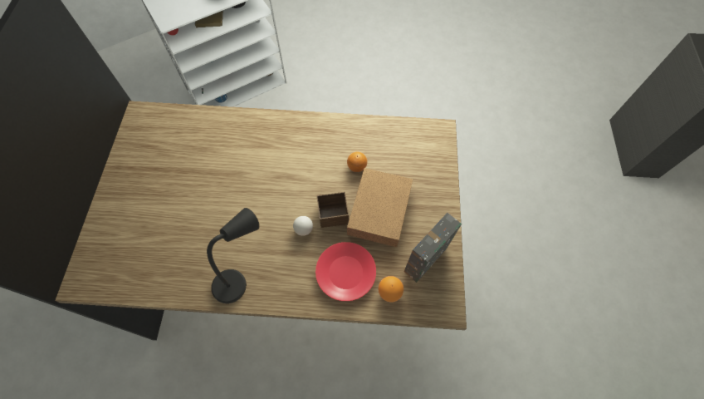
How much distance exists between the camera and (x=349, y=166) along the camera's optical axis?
1534mm

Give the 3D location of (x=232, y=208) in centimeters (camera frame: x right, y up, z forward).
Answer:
(-42.1, -3.1, 150.5)

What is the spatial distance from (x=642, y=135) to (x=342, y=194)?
1.896m

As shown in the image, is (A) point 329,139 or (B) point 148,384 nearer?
(A) point 329,139

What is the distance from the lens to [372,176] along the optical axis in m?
1.487

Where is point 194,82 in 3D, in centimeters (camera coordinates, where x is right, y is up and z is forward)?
(-89.9, 66.6, 243.0)

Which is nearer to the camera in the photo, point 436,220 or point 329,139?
point 436,220

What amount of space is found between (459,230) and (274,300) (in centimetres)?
66.7

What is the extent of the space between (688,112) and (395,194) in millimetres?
1608

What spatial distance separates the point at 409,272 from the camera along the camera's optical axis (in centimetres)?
136.7

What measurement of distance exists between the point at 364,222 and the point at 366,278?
7.26 inches

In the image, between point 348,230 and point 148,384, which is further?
point 148,384

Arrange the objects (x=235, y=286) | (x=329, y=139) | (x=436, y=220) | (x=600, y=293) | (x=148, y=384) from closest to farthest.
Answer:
(x=235, y=286)
(x=436, y=220)
(x=329, y=139)
(x=148, y=384)
(x=600, y=293)

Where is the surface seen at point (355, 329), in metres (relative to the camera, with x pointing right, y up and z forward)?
(0.019, -0.644, 2.107)

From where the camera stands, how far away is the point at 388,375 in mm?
2016

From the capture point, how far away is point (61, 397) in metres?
1.963

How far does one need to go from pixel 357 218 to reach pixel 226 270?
0.461m

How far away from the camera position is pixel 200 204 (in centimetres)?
151.1

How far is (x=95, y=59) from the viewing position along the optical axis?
148.1 cm

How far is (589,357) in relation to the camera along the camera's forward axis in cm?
205.8

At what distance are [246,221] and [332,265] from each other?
380 millimetres

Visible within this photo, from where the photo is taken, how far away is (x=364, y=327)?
2.111 meters

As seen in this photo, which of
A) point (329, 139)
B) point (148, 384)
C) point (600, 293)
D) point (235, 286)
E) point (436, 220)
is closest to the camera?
point (235, 286)
